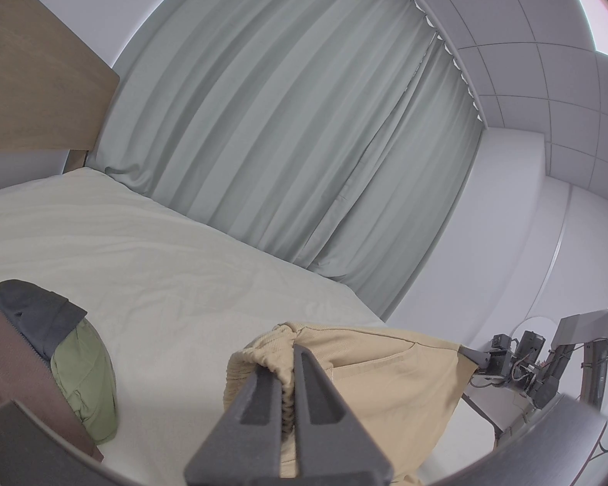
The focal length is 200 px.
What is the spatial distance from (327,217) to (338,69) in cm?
95.7

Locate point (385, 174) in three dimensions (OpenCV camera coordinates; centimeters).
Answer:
(61.0, -50.3, 140.0)

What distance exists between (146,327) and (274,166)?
99.9 cm

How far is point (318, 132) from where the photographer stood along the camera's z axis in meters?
1.10

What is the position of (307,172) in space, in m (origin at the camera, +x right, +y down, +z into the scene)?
(0.024, -0.424, 1.173)

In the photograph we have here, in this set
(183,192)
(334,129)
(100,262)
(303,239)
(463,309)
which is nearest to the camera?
(100,262)

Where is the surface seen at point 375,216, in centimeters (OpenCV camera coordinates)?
(55.1, -20.5, 150.0)

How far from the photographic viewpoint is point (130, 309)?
28.0 cm

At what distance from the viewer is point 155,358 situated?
239mm

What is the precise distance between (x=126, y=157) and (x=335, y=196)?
123.1cm

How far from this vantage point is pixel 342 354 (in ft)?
0.34

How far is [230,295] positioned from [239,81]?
3.393ft

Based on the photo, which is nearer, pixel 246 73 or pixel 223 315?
pixel 223 315

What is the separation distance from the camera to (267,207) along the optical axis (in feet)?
3.85

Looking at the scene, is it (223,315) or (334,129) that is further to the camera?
(334,129)

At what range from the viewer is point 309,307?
32.60 inches

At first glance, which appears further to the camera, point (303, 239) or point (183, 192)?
point (303, 239)

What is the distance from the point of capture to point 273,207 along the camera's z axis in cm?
117.8

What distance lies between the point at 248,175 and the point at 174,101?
55.1 cm

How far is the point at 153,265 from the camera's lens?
1.420 feet

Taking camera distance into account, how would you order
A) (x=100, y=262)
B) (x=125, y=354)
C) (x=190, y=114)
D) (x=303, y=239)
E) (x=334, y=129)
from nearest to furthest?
(x=125, y=354), (x=100, y=262), (x=190, y=114), (x=334, y=129), (x=303, y=239)

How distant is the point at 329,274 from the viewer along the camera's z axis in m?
1.53

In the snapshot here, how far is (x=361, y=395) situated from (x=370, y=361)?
2.3 centimetres
